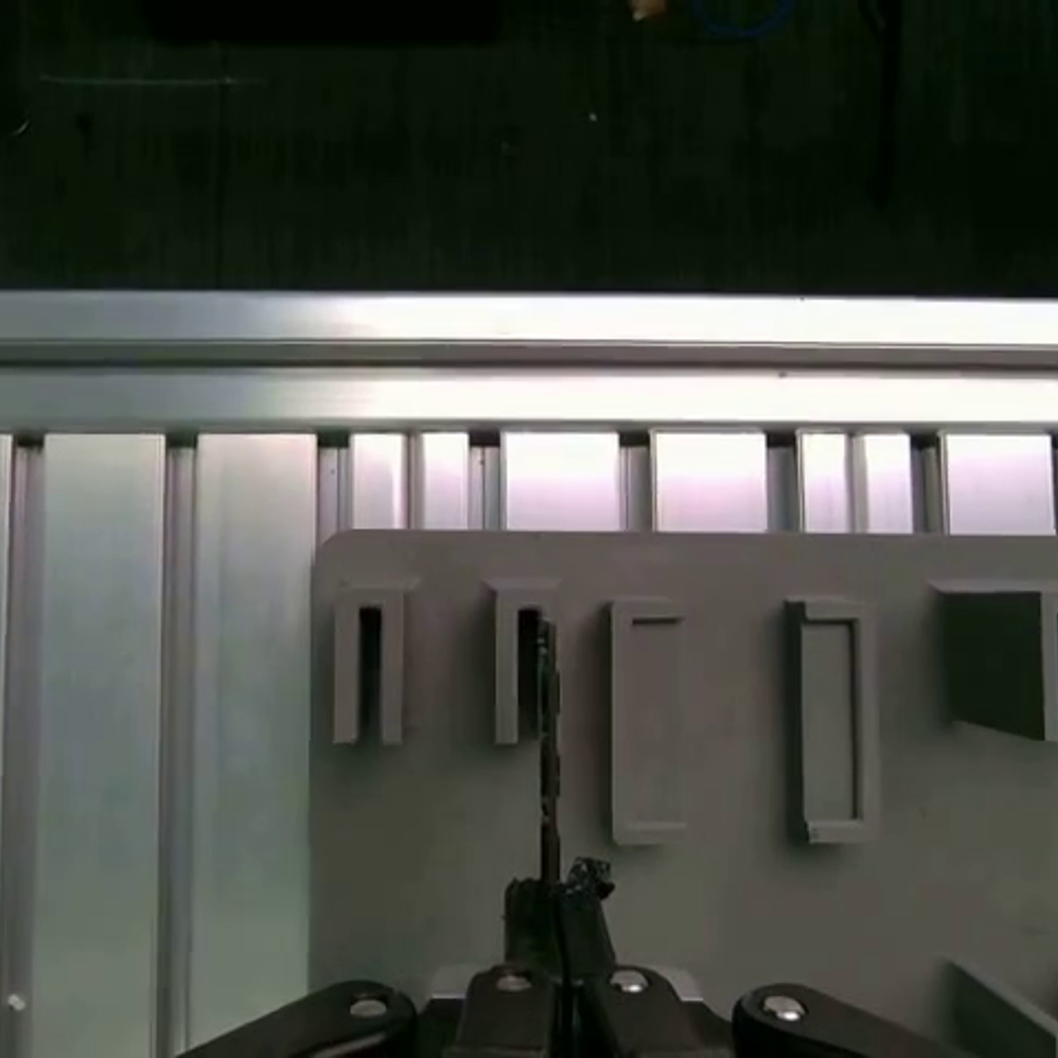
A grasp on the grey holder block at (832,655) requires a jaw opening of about 0.8 inches.
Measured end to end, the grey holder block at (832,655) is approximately 2.3 inches.
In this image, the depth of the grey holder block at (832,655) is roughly 8.4 inches.
